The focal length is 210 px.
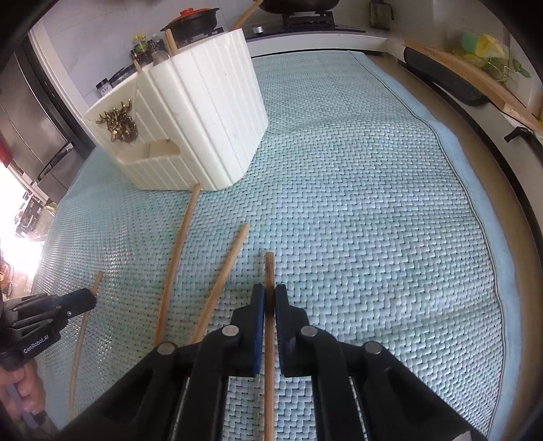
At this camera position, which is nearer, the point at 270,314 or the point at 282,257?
the point at 270,314

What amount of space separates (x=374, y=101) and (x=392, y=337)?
284 mm

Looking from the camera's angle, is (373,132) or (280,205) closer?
(280,205)

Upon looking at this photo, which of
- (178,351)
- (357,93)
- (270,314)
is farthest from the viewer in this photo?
(357,93)

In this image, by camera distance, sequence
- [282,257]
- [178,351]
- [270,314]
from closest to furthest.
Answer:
[178,351]
[270,314]
[282,257]

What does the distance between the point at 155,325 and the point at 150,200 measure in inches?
5.43

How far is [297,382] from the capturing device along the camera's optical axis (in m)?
0.101

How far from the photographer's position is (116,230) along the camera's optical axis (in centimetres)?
19.9

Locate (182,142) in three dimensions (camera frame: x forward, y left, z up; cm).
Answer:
(12.2, 5.8, 6.2)

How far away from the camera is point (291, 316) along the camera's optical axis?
9.3cm

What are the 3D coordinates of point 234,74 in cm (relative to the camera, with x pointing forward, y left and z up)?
(12.4, 2.6, 12.3)

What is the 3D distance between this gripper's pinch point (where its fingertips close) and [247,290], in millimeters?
17

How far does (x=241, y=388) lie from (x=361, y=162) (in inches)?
7.93

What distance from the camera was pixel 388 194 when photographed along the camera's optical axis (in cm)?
14.8

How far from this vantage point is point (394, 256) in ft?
0.407

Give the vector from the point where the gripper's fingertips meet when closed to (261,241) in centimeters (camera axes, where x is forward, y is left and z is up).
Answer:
(2.2, 0.6, 3.2)

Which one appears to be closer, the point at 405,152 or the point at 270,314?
the point at 270,314

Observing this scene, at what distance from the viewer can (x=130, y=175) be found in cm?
17.6

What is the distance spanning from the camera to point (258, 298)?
4.15 inches

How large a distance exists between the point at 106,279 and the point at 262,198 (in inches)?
7.26

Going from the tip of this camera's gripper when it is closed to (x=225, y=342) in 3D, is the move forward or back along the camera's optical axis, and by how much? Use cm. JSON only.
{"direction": "back", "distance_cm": 5.8}

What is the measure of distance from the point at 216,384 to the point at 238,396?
74mm

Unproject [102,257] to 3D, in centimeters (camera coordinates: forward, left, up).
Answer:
(18.6, 19.4, -2.7)

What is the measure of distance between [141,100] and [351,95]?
27.3 centimetres

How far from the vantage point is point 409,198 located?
0.465 ft

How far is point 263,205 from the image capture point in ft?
0.547

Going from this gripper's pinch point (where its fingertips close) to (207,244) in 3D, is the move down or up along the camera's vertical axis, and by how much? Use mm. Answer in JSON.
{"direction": "up", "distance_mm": 28}
